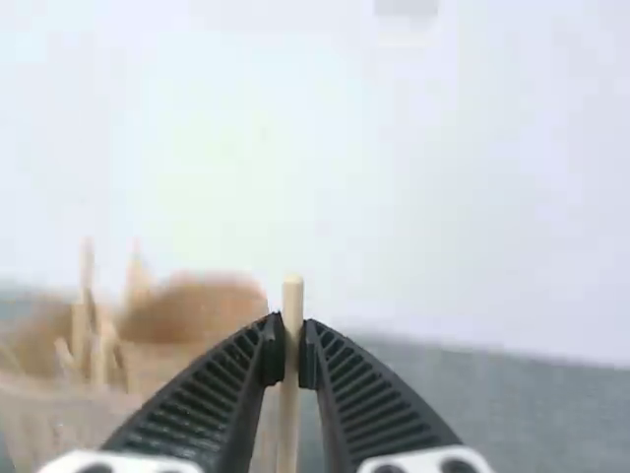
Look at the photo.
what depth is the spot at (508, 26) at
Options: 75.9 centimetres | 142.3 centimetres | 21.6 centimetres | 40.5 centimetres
40.5 centimetres
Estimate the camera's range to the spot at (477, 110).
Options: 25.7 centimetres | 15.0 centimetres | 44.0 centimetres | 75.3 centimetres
44.0 centimetres
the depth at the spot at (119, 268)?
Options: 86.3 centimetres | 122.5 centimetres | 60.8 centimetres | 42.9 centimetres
60.8 centimetres
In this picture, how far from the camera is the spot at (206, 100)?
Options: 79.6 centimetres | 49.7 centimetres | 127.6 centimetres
49.7 centimetres
